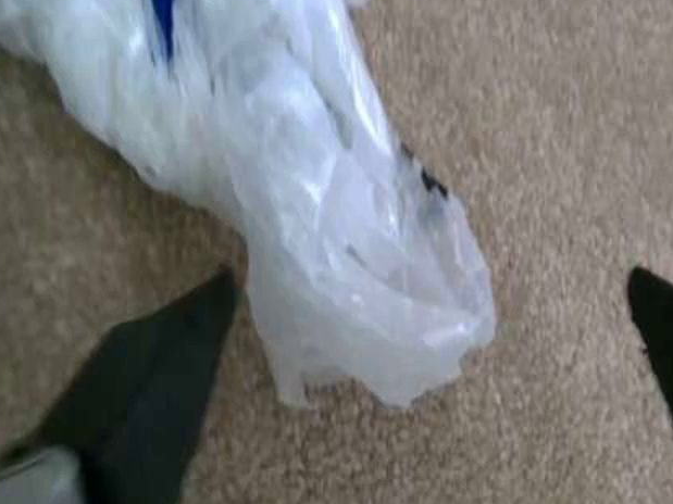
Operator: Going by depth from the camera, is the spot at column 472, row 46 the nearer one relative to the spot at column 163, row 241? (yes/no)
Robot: No
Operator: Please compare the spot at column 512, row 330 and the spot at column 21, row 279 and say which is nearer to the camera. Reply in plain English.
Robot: The spot at column 21, row 279, by the look of it.
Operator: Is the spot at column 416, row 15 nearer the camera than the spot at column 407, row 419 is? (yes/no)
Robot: No
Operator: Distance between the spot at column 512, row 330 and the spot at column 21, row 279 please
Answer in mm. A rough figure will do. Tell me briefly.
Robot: Somewhere around 164 mm.
